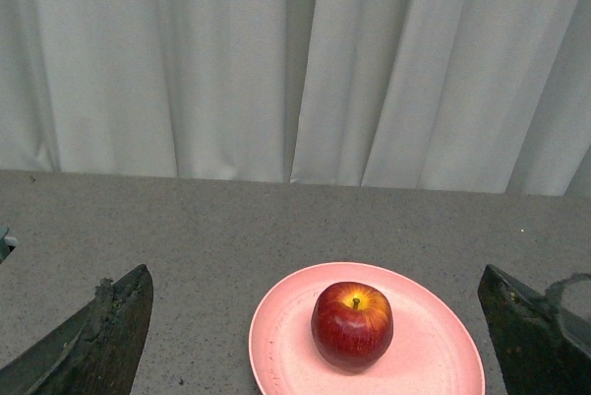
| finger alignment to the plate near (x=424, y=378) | 137 millimetres right and 273 millimetres down |
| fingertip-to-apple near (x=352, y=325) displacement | 59 millimetres right, 200 millimetres down and 170 millimetres forward |
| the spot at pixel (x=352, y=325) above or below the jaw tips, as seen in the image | below |
